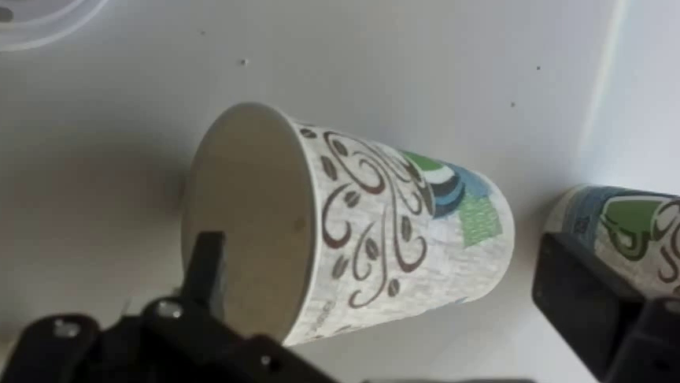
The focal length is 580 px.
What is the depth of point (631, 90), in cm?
32.6
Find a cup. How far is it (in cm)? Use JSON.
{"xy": [369, 227], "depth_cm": 16.5}
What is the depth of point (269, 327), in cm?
16.0
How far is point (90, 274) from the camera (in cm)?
22.7
